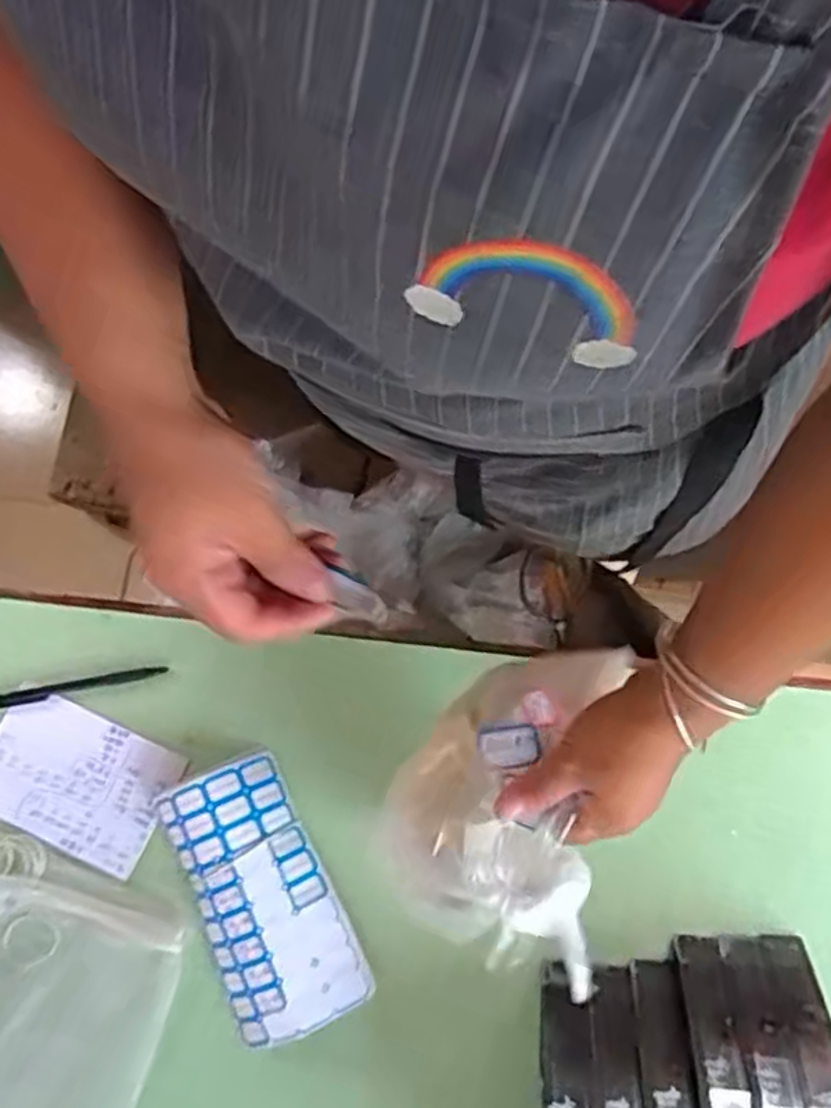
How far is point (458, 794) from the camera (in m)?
0.478
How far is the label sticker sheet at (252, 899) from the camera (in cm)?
65.0
